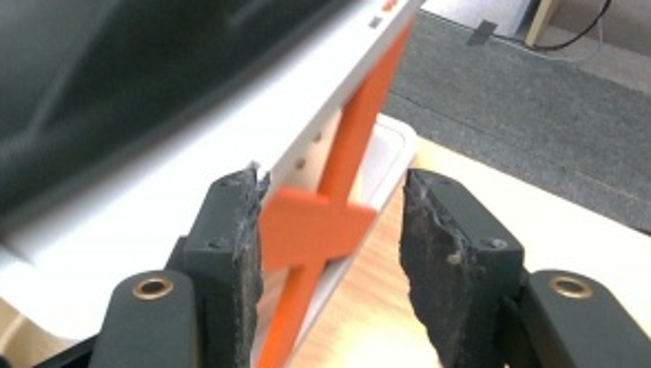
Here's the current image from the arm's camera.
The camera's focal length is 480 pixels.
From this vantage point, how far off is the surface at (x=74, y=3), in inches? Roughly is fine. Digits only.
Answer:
6
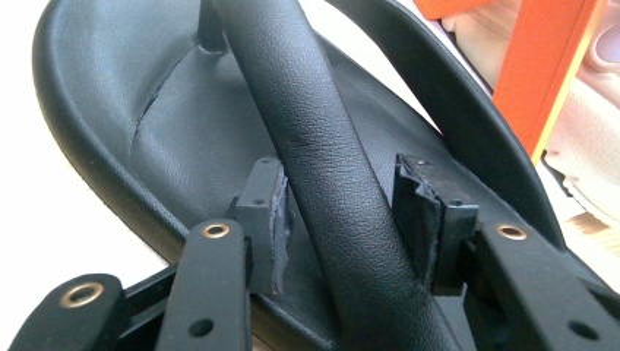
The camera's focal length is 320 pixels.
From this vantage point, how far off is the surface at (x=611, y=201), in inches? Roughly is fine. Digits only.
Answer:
6
